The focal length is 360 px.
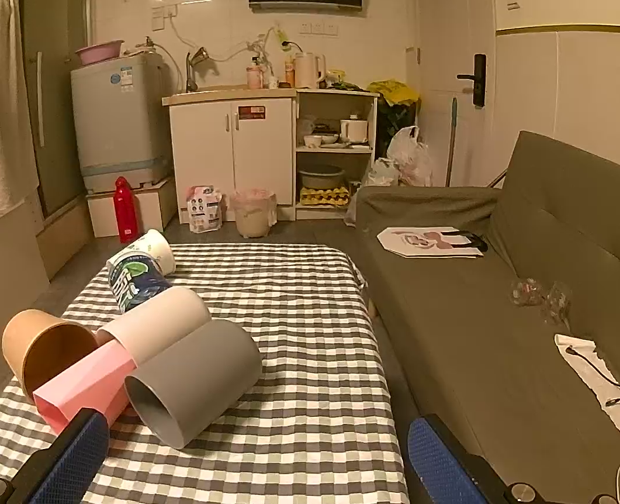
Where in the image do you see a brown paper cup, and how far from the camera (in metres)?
(45, 348), 0.264 metres

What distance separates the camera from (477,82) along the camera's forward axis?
1431mm

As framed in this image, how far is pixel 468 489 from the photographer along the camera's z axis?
66mm

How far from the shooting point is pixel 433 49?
1853mm

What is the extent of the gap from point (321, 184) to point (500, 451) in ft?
6.303

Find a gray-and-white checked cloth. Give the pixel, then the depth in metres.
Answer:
(260, 500), 0.207 metres

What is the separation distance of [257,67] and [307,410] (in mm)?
2112

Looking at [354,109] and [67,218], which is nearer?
[67,218]

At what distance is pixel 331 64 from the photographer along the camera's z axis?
7.284 feet

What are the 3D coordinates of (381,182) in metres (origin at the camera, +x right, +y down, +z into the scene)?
(0.429, -0.415, 2.090)

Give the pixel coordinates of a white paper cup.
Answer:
[156, 249]

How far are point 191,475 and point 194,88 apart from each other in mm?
2377

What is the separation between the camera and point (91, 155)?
5.869 ft

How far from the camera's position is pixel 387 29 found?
2.131 m

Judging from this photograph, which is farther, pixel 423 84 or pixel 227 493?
pixel 423 84

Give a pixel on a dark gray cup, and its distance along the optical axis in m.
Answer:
[197,377], 0.243 m

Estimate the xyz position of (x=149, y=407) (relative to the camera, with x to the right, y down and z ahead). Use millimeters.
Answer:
(-135, 131, 264)

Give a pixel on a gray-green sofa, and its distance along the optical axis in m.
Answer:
(465,335), 0.745 m

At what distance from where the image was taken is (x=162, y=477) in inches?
8.41

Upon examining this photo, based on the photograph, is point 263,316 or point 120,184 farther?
point 120,184

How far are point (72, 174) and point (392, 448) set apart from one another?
2.202m

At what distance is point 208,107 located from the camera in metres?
1.893

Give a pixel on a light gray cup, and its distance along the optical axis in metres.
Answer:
[160, 318], 0.303 metres
